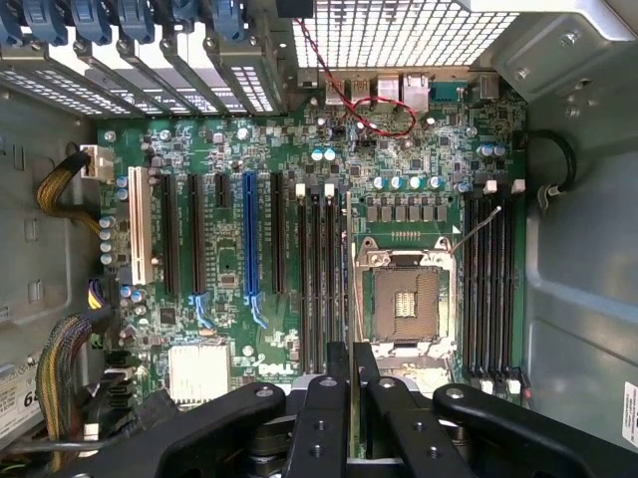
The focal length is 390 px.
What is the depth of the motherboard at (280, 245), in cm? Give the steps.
True span ~ 32.0 cm
Opposite edges: (102, 251), (524, 238)
Span in pixels = sqrt((524 - 102)**2 + (251 - 238)**2) = 422 px
Depth = focal length * true span / span in pixels = 390 * 32.0 / 422 = 29.6 cm
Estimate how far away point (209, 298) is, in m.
0.302
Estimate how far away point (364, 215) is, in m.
0.297
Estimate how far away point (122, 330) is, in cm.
30.3
